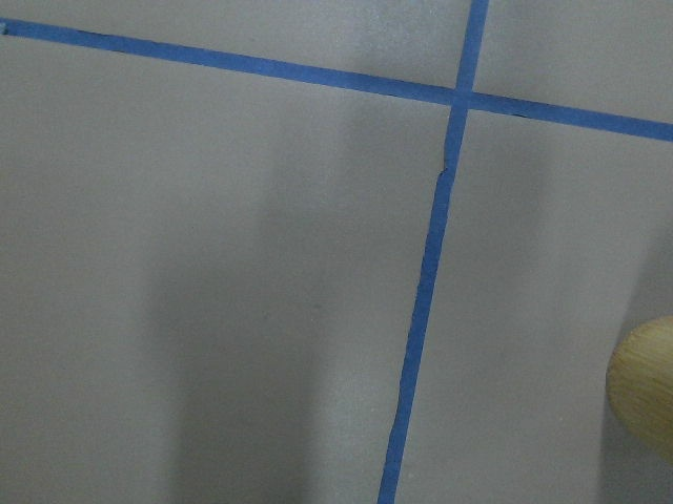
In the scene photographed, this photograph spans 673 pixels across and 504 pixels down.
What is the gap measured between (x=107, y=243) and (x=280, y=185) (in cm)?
11.5

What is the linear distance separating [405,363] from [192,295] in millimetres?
139

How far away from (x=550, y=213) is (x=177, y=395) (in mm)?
257

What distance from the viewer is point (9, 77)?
30.6cm

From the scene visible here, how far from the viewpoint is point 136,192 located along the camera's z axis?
304mm

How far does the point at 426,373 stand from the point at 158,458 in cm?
17.8

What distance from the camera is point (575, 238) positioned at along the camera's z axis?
29.3 cm

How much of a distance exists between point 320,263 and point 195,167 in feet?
0.321

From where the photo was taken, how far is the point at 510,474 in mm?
299

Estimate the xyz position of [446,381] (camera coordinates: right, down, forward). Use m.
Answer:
(0.067, 0.081, 0.299)

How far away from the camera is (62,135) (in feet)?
1.001

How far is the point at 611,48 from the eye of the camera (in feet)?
0.945

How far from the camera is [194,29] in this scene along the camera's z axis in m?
0.300

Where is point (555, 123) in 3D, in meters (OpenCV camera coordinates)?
(0.130, -0.076, 0.291)

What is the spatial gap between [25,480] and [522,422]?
0.319 meters

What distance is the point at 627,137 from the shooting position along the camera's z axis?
11.39 inches

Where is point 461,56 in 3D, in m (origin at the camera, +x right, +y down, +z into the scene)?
(0.074, -0.117, 0.292)

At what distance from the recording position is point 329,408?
0.303 meters
